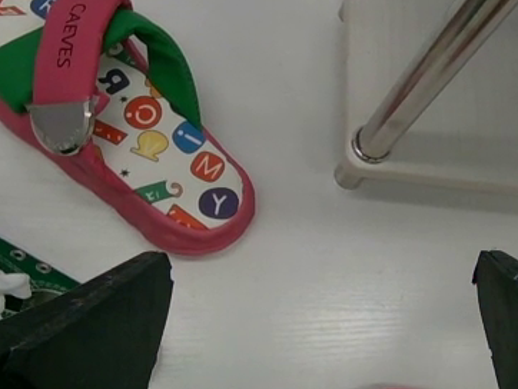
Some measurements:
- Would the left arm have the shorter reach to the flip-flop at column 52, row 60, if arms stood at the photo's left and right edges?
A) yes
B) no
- A
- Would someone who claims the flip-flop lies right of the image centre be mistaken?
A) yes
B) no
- A
